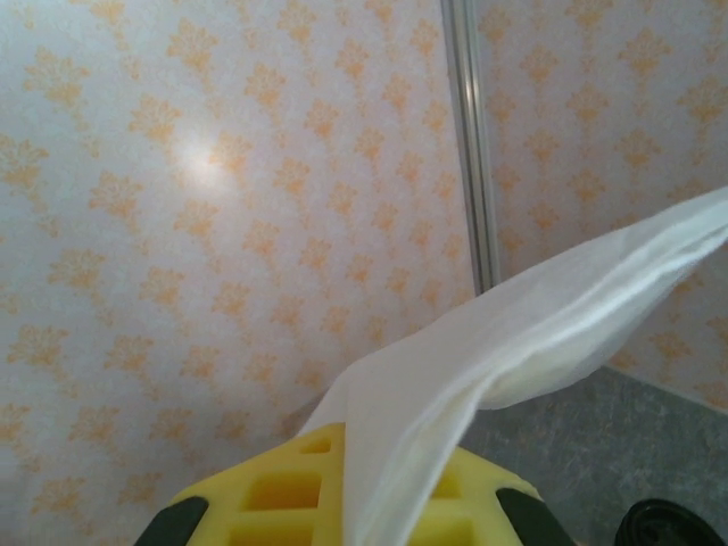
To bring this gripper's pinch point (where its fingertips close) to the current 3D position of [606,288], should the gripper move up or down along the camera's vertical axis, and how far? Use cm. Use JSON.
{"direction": "up", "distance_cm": 3.2}

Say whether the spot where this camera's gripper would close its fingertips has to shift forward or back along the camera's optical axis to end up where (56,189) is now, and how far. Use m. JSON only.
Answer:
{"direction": "forward", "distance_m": 0.364}

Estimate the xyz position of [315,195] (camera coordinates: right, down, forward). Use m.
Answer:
(-0.062, -0.115, 0.650)

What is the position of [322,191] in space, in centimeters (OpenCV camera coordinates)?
(-5.3, -12.1, 65.7)

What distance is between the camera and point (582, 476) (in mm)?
582

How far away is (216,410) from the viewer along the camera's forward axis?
2.121 ft

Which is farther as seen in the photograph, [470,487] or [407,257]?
[407,257]

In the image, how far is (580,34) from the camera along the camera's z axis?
58.9 cm

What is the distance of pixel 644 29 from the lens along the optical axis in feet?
1.753

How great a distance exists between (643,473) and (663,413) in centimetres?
11.4

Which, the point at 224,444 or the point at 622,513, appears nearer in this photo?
the point at 622,513

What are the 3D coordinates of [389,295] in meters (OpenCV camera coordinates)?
(0.056, 0.038, 0.800)

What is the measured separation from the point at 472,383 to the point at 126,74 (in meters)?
0.524

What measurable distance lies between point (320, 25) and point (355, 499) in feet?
2.078

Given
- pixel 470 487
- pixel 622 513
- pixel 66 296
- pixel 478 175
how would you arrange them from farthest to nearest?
pixel 478 175 > pixel 622 513 > pixel 66 296 > pixel 470 487

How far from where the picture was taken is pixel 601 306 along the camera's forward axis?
8.6 centimetres

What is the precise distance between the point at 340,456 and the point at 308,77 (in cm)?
59.9

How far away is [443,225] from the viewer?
32.80 inches

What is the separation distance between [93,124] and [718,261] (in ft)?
2.549

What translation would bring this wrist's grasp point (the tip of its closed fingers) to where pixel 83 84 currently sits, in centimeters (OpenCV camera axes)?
(-27.9, -22.6, 35.3)

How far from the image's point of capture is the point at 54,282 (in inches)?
18.95

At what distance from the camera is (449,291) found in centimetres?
90.0

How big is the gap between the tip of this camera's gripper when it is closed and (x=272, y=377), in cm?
62.6

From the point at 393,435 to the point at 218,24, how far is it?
558mm

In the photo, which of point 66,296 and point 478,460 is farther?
point 66,296

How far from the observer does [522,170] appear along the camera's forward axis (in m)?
0.756

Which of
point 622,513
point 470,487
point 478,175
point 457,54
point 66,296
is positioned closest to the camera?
point 470,487
